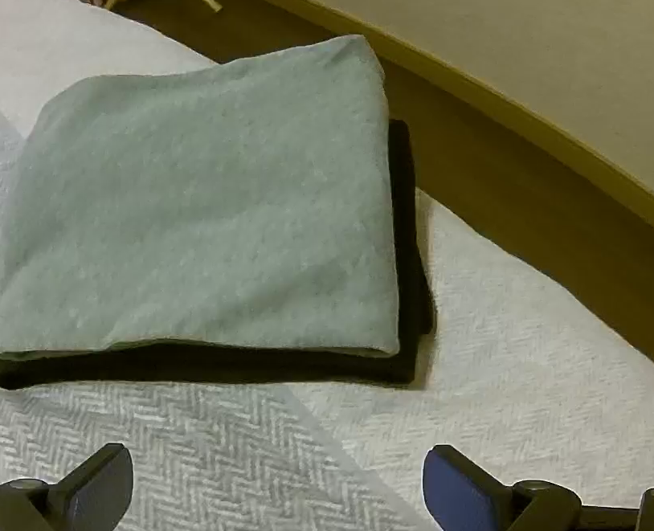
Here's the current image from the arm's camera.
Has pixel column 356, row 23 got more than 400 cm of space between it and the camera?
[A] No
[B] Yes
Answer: A
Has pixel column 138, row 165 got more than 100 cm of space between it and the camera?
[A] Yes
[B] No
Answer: B
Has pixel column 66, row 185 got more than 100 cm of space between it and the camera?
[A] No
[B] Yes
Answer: A
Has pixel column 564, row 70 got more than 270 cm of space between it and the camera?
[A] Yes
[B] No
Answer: B
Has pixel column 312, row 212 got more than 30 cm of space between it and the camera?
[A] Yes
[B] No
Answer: A
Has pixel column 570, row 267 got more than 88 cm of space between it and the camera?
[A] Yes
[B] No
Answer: A
